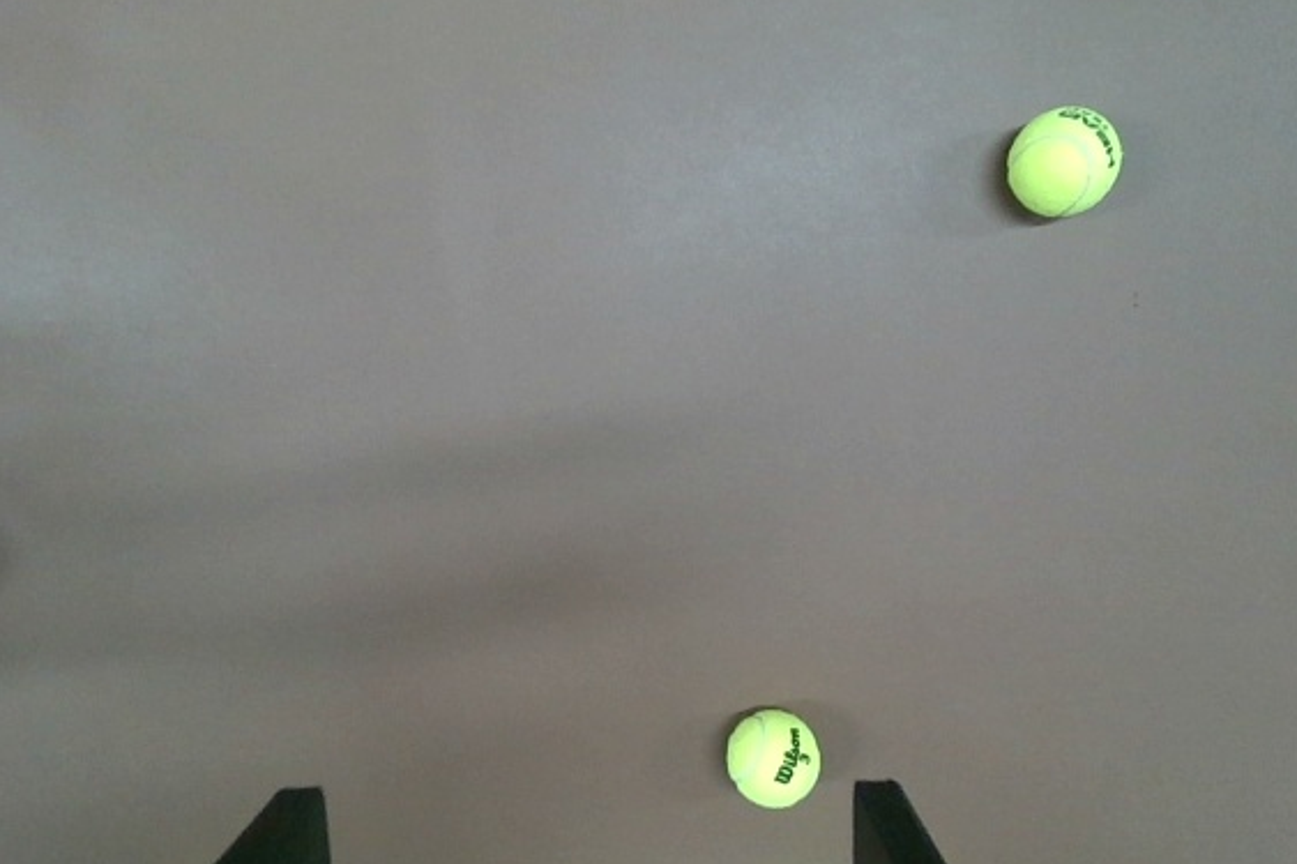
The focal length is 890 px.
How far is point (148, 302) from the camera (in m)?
0.624
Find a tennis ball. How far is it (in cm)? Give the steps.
Pixel: (1067, 150)
Edges: (1027, 124), (1102, 199)
Apparent size = √((1102 - 1027)² + (199 - 124)²) = 106 px
True size ≈ 6.7 cm
Depth = focal length · true size / apparent size = 890 · 6.7 / 106 = 56.3 cm
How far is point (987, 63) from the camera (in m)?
0.586
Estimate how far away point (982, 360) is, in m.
0.628
